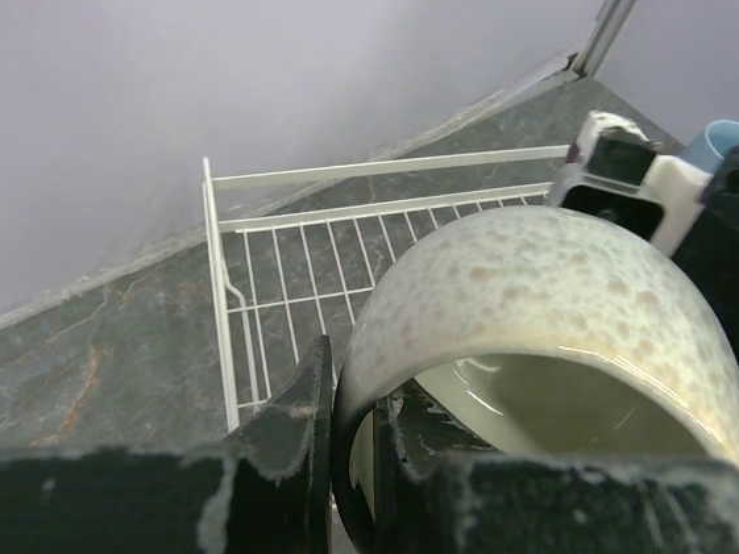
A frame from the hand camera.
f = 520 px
point x=357, y=255 z-depth:
0.530 metres.
range to point x=260, y=321:
0.473 metres.
point x=190, y=194 distance to camera:
0.463 metres.
point x=320, y=295 camera distance:
0.497 metres.
range to point x=598, y=269:
0.098 metres.
point x=195, y=221 depth from viewpoint:
0.493 metres.
point x=136, y=350 distance from lens:
0.442 metres.
